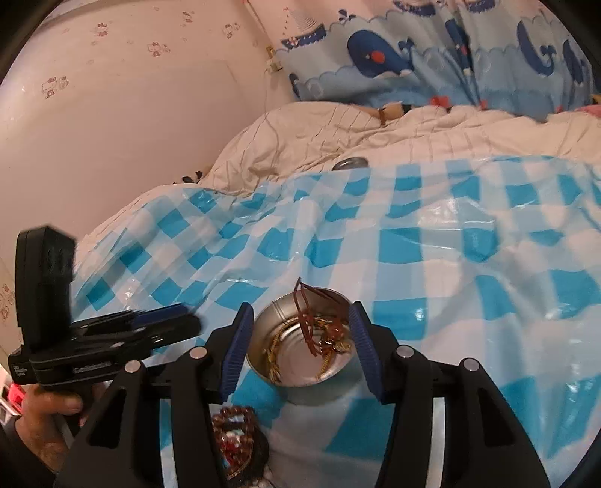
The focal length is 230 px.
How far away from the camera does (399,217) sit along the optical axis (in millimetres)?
303

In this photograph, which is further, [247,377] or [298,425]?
[247,377]

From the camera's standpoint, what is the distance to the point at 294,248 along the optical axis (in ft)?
1.130

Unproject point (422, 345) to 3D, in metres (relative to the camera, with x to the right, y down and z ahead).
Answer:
(0.096, 0.075, 0.155)

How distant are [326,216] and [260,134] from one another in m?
0.547

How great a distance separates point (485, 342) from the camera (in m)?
0.122

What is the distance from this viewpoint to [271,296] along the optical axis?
0.913 feet

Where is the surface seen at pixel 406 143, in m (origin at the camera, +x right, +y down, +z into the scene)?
(0.287, -0.299, 0.538)

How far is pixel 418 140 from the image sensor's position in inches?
20.45

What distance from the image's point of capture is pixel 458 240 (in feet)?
0.779

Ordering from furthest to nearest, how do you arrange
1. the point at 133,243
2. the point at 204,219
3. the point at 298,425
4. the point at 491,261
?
the point at 204,219 > the point at 133,243 > the point at 491,261 > the point at 298,425

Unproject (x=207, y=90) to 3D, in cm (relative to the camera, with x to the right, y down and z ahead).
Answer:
(-44.4, -76.3, 82.8)

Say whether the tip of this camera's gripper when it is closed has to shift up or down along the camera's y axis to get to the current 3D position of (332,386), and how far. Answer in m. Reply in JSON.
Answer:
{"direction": "down", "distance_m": 0.064}

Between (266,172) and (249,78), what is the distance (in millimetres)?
685

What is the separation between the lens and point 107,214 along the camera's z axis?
0.574 meters

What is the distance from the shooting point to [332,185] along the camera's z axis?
0.476 m

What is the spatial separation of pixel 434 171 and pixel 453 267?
27.8cm

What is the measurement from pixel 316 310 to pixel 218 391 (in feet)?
0.523

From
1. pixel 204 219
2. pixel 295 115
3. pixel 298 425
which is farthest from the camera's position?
pixel 295 115

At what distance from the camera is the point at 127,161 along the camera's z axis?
60.8cm

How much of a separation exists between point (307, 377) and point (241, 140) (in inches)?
30.99

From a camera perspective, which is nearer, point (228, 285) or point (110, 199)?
point (228, 285)

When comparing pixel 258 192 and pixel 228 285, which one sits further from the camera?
pixel 258 192

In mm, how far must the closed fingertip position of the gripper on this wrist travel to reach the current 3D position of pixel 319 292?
83

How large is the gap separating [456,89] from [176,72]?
3.767 ft

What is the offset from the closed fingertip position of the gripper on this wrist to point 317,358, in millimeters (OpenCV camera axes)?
(13, 58, 60)

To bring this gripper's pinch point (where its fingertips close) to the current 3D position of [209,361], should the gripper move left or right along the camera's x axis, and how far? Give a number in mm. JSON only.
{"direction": "left", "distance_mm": 35}
